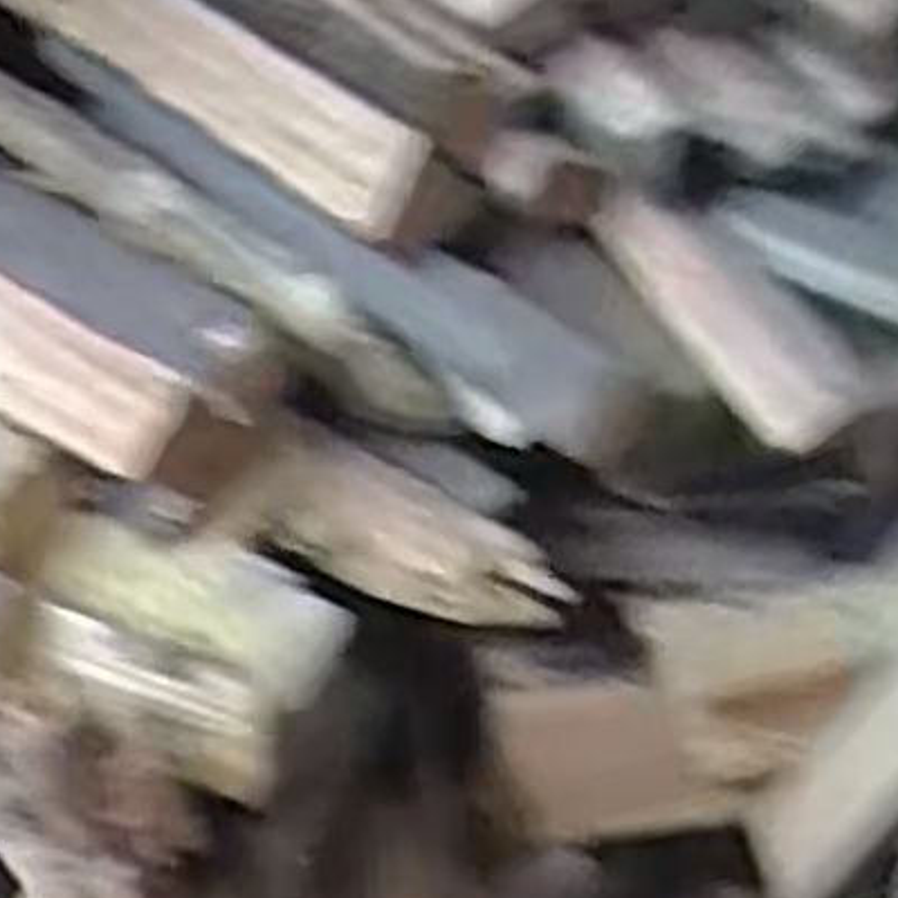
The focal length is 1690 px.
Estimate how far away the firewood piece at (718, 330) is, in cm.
60.9
